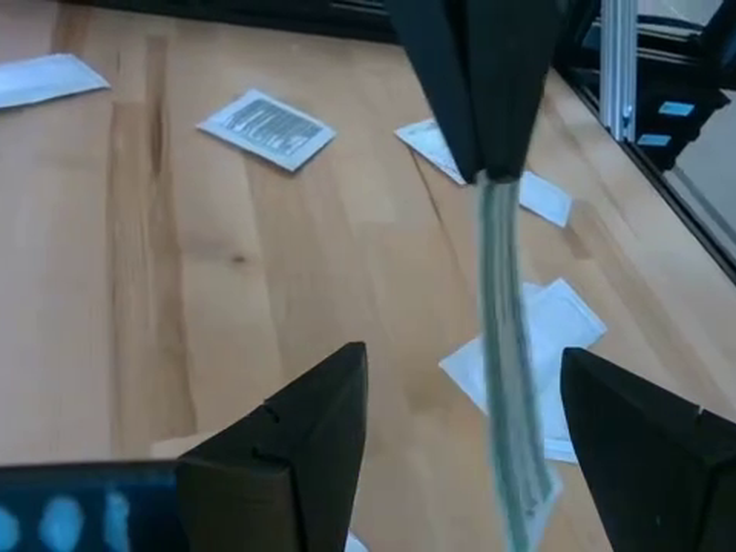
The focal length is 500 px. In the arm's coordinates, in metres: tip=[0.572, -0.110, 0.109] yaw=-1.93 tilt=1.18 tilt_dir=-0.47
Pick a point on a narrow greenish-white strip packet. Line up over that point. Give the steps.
Narrow greenish-white strip packet: pixel (506, 345)
Spot straight below the gripper: (471, 366)
Error right in the image ≈ 0.001 m
Error up in the image ≈ -0.006 m (measured in the arm's xy plane; from this camera angle, the point appears above the landing spot)
Image right, in the arm's axes = (cos(yaw), sin(yaw)) = (cos(-1.93), sin(-1.93)) = (-0.352, -0.936)
Image up, in the arm's axes = (-sin(yaw), cos(yaw)) = (0.936, -0.352)
Move = error right × image right + error up × image up = 0.001 × (-0.352, -0.936) + (-0.006) × (0.936, -0.352) = (-0.006, 0.001) m
New position = tip + move = (0.572, -0.110) + (-0.006, 0.001) = (0.566, -0.109) m
Distance to move = √((-0.006)² + 0.001²) = 0.006 m
Lined up before moving (within 0.02 m)? 0.006 < 0.02, so yes
